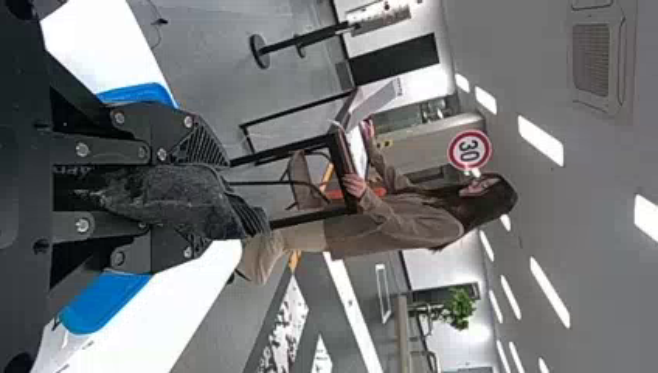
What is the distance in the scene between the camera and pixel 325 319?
3.356 metres

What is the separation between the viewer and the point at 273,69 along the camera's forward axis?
142.94 inches

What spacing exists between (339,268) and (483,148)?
217.8 cm

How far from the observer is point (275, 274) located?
2.558 m

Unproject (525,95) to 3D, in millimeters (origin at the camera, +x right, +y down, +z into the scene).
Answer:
(2531, -1185, 4437)

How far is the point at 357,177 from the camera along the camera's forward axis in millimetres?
1288

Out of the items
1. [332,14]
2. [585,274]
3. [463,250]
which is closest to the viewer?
[585,274]

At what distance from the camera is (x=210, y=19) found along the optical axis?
2.553 meters

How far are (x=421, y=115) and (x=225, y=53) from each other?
240.02 inches

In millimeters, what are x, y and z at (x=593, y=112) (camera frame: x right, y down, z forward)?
(2282, -636, 2939)

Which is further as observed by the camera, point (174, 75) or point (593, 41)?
point (593, 41)

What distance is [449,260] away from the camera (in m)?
10.275

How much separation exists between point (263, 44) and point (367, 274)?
404.9 centimetres

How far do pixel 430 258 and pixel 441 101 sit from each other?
16.148 ft

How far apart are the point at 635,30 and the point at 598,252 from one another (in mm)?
2239

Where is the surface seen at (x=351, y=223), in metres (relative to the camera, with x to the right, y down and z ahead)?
(0.080, 0.176, 1.566)

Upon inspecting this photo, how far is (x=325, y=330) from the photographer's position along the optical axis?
3288 mm

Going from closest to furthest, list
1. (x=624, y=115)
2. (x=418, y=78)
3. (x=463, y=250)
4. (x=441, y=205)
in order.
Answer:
(x=441, y=205) → (x=624, y=115) → (x=418, y=78) → (x=463, y=250)

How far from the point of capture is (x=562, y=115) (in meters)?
3.565

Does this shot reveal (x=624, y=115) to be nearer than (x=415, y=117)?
Yes

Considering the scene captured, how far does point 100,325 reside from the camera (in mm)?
366

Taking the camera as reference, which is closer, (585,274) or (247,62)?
(247,62)

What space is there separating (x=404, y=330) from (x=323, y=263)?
4960 millimetres
